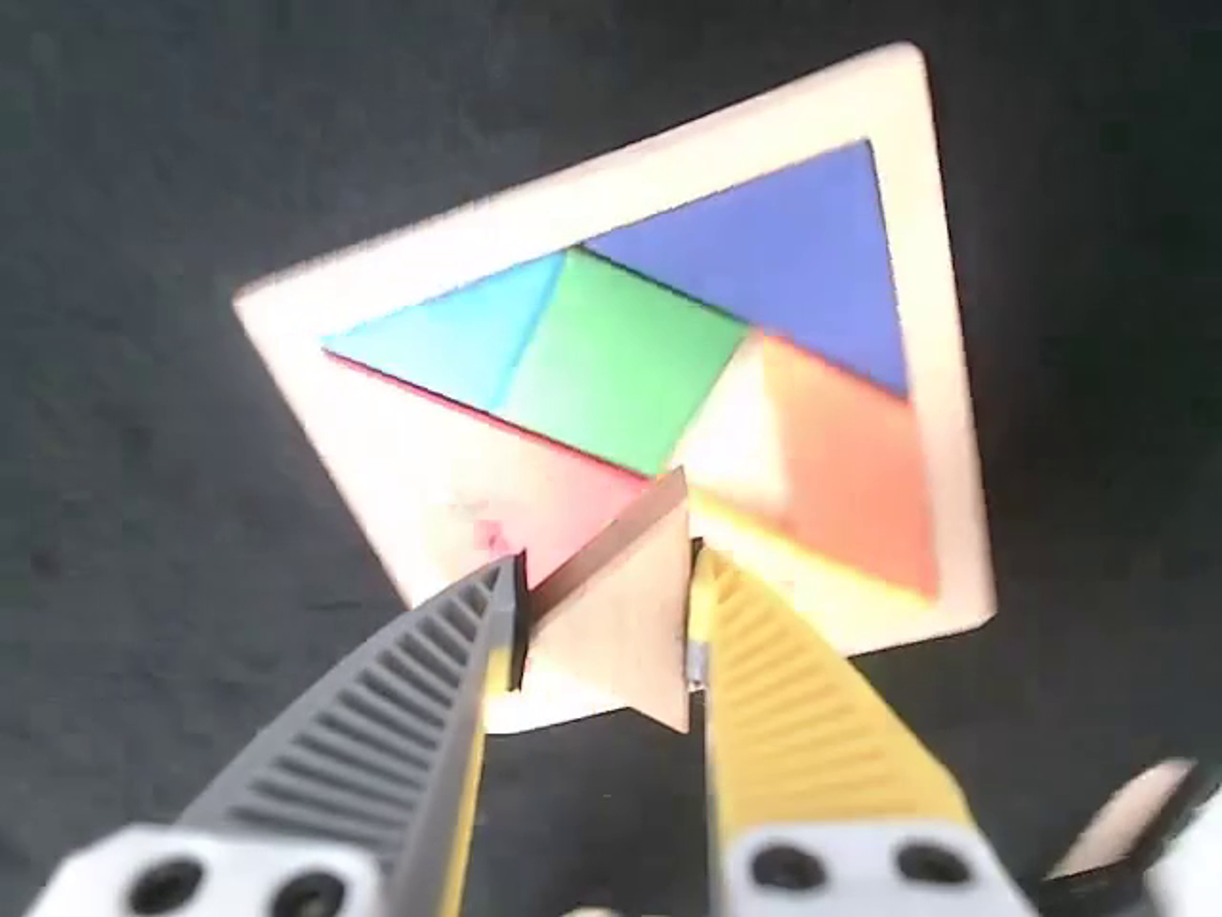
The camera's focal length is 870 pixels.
Going straight from the green square at pixel (625, 354) to the blue triangle at pixel (455, 344) covers 3.0 centimeters.
Side to side, the width of the green square is about 3.3 centimeters.
From the lens, the green square is about 15.2 centimeters away.
